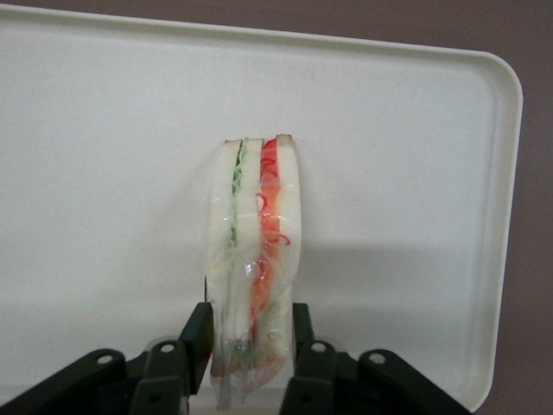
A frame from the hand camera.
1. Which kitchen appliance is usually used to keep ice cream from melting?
A freezer
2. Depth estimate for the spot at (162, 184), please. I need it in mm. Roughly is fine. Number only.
226
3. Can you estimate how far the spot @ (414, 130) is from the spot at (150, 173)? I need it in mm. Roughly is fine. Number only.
185
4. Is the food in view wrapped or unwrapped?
It is wrapped in clear plastic.
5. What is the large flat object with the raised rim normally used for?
It is a tray, normally used for carrying or holding food and other items.
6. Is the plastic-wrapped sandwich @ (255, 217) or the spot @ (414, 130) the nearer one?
plastic-wrapped sandwich
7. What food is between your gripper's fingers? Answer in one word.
Sandwich
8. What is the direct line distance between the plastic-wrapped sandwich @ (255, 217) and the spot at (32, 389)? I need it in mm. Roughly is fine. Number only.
98
